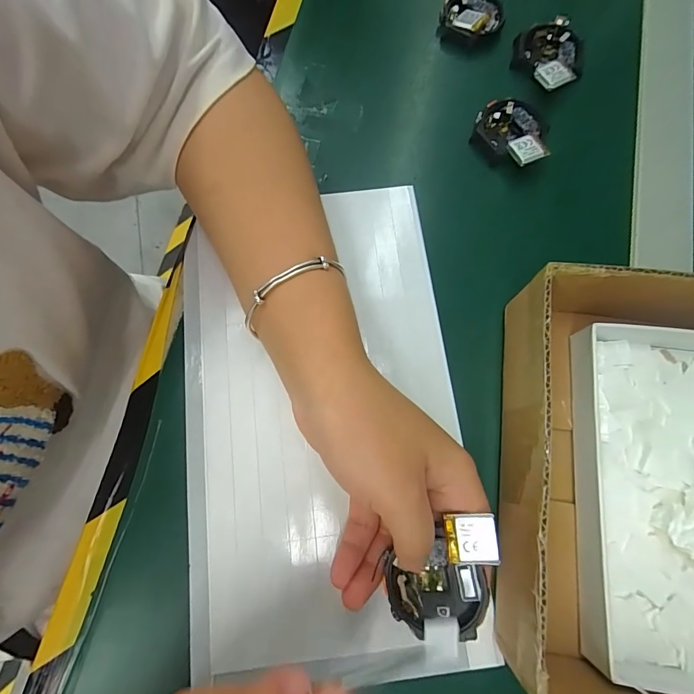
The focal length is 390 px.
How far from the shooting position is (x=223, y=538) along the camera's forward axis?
23.3 centimetres

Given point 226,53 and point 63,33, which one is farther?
point 226,53

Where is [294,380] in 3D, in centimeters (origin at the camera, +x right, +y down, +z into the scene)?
(-2.5, 1.6, 18.9)

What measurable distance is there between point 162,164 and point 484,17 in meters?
0.275

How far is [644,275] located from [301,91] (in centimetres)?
29.0

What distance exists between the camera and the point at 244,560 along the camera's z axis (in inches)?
9.03

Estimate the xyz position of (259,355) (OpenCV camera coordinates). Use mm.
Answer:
(-57, 6, 254)

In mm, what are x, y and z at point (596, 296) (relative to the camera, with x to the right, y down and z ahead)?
(140, -29, 219)

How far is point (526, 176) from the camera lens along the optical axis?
0.915 feet

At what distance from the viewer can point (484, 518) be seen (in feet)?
0.602

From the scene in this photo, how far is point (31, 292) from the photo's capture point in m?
0.197

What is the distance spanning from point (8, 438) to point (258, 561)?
153 millimetres

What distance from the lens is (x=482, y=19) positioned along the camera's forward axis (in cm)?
30.5

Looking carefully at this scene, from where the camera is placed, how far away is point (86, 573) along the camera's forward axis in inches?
8.73

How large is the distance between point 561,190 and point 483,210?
0.186ft

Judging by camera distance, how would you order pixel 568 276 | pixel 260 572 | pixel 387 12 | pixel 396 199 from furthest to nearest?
1. pixel 387 12
2. pixel 396 199
3. pixel 260 572
4. pixel 568 276

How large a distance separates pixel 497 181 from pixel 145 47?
0.773 feet

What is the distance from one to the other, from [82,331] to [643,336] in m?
0.343

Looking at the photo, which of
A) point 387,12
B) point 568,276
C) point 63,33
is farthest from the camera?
point 387,12

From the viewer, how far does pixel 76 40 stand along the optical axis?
0.531 feet

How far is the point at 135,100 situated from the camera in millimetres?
187

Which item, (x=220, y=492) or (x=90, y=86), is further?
(x=220, y=492)

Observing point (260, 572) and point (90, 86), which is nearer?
point (90, 86)
